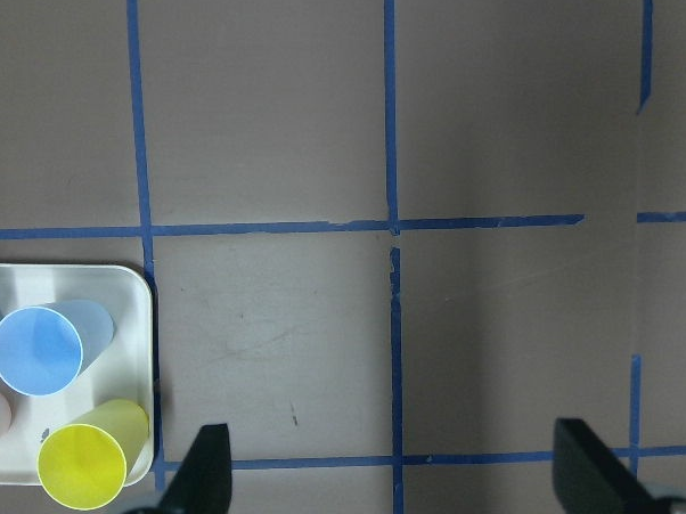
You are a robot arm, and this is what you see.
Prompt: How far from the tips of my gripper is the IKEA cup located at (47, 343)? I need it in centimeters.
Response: 44 centimetres from the fingertips.

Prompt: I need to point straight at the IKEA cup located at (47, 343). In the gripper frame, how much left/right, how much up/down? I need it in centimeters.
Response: The gripper should go 29 centimetres left and 7 centimetres down.

